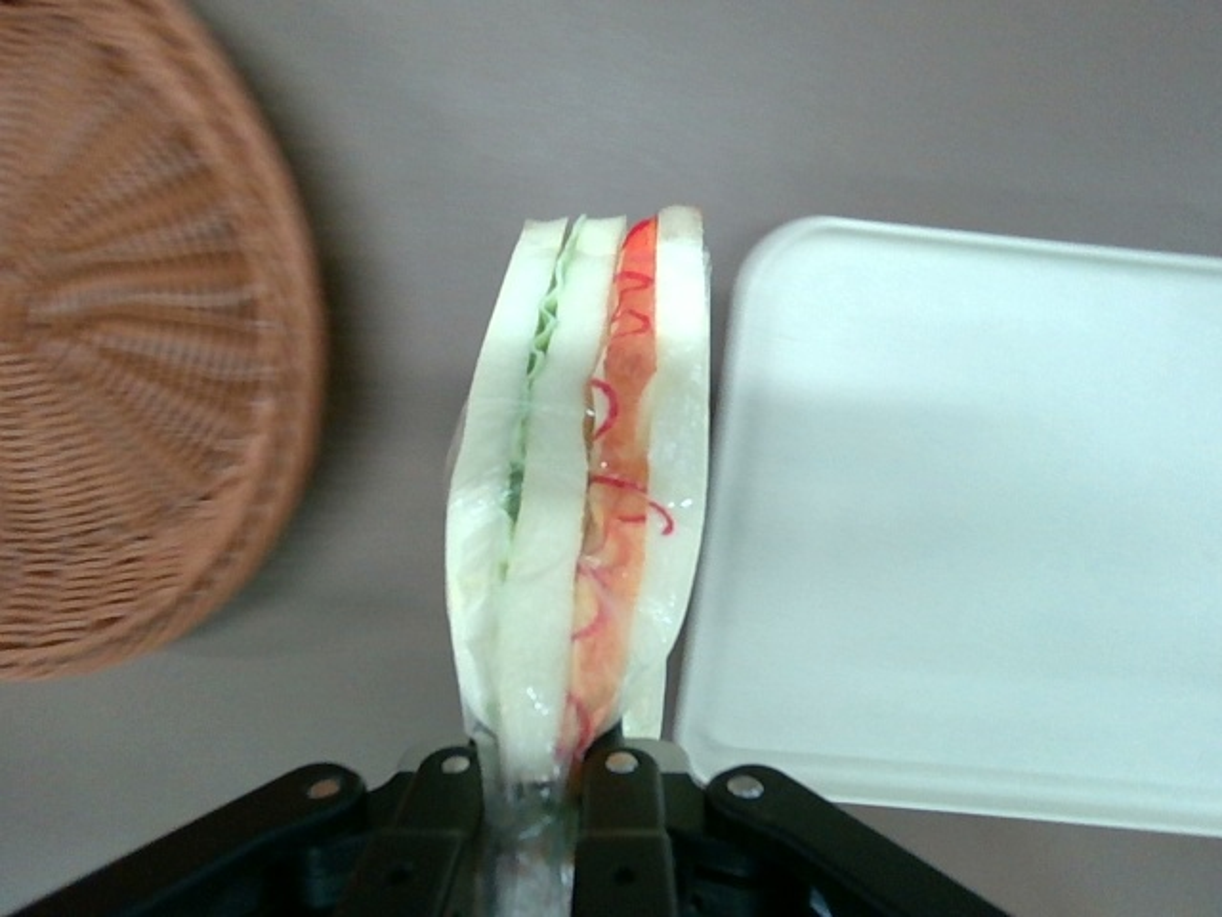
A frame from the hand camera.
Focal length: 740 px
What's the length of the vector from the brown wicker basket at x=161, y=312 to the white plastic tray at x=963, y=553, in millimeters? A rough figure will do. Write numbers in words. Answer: three hundred fifty-four millimetres
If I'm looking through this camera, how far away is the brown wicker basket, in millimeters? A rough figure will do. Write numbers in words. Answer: two hundred ninety-two millimetres
